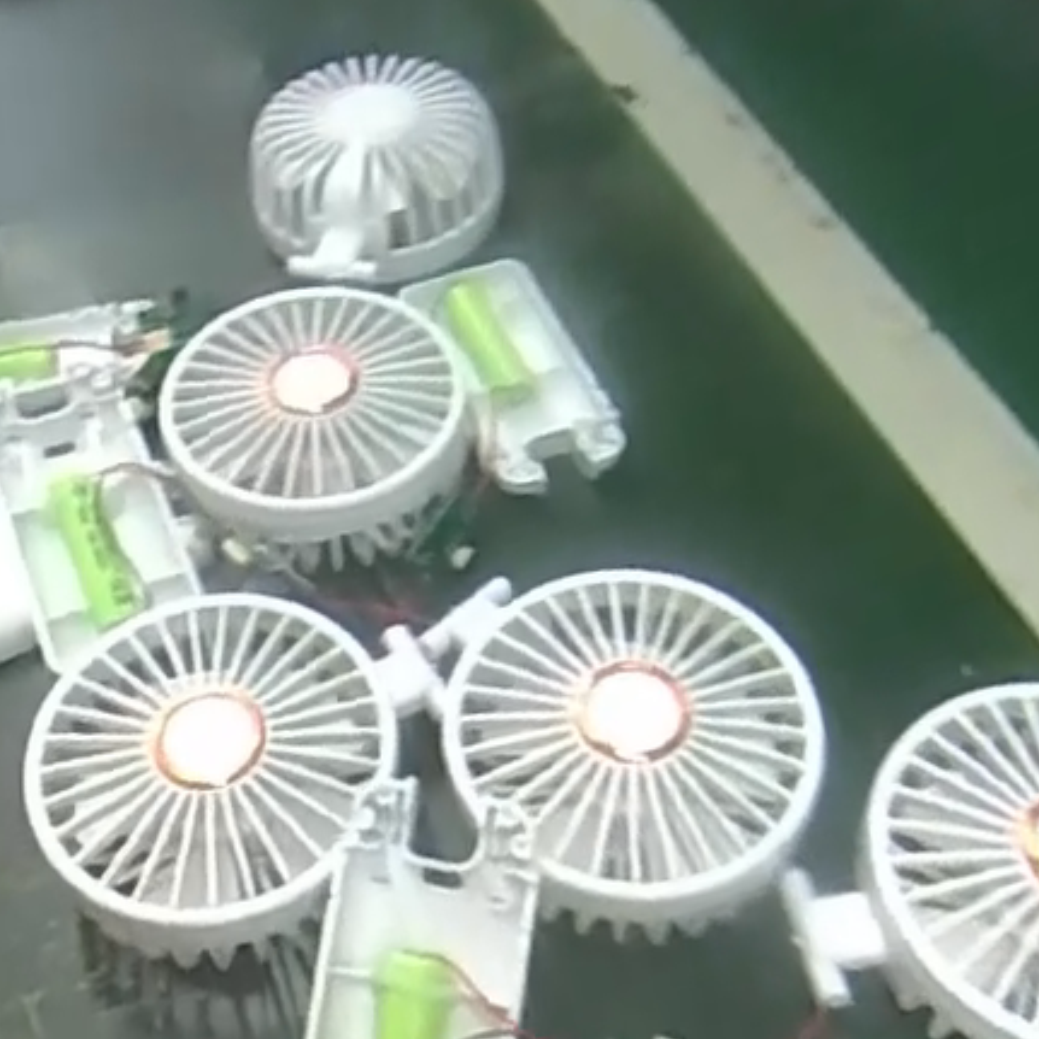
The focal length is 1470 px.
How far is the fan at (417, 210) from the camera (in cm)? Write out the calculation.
Opposite edges: (330, 60), (515, 495)
Physical size ≈ 15.5 cm
Size in the image = sqrt((515 - 330)^2 + (495 - 60)^2) = 473 px
Distance from the camera = focal length * physical size / size in the image = 1470 * 15.5 / 473 = 48.2 cm
